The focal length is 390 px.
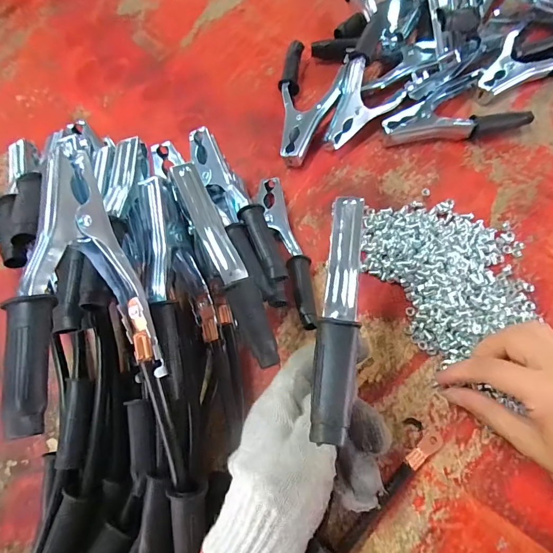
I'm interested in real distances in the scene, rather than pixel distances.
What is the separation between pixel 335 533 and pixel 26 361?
24.0 cm

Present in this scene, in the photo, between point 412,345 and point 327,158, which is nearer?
point 412,345

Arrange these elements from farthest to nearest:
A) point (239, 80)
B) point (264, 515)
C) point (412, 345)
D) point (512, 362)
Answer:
point (239, 80), point (412, 345), point (512, 362), point (264, 515)

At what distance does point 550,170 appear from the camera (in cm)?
38.3

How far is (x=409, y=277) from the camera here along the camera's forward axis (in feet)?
1.098

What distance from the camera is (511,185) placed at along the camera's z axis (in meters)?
0.378

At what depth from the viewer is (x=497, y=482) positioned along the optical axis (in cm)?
28.8

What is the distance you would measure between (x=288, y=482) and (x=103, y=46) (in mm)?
519

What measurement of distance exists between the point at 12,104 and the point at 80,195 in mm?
339

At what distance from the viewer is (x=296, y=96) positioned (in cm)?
42.8

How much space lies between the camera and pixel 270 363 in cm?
25.4

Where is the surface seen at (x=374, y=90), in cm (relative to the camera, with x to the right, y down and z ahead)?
(10.6, -20.0, 41.5)

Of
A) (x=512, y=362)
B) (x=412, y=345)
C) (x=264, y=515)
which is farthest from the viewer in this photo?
(x=412, y=345)

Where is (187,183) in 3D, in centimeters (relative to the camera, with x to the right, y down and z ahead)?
(-6.1, -6.4, 26.4)

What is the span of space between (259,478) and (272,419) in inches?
1.23

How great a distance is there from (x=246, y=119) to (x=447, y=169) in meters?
0.218

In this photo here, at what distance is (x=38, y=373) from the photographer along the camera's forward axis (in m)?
0.170

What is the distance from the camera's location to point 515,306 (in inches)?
12.91

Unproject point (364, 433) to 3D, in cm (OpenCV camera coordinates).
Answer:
(5.4, 9.7, 24.0)

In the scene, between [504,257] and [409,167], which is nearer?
[504,257]

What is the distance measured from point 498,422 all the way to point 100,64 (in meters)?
0.542

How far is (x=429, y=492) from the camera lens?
11.30 inches

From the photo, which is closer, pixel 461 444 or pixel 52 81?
pixel 461 444
